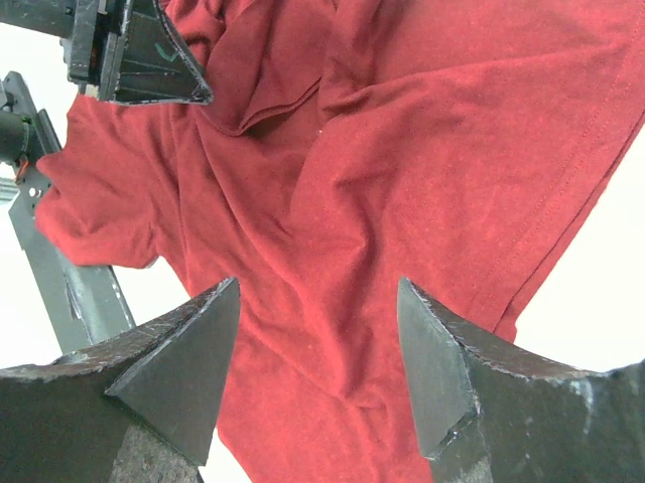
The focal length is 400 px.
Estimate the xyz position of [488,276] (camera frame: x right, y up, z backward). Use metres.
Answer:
(0.101, -0.024, -0.254)

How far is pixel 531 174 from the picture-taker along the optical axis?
24.5 centimetres

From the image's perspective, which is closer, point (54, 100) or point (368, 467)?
point (368, 467)

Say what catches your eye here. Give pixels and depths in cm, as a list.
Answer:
- cloth [423, 151]: 27.5 cm

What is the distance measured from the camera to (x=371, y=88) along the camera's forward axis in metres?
0.273

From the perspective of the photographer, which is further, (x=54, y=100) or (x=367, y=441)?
(x=54, y=100)

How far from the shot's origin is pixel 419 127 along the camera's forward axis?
0.904 ft

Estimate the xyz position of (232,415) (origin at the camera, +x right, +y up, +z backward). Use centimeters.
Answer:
(-8.6, -15.3, -34.3)

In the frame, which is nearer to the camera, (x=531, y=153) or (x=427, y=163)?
(x=531, y=153)

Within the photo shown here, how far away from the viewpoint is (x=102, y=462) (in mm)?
66

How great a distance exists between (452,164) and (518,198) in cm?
4.8

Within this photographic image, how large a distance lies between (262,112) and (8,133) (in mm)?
359

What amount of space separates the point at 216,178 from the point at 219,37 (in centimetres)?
12.1

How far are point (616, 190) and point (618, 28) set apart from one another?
3.70 inches

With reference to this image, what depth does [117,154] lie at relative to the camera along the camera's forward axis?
0.419 meters

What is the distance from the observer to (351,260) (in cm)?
29.0

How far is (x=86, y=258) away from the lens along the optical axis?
0.425m

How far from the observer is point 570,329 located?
233mm
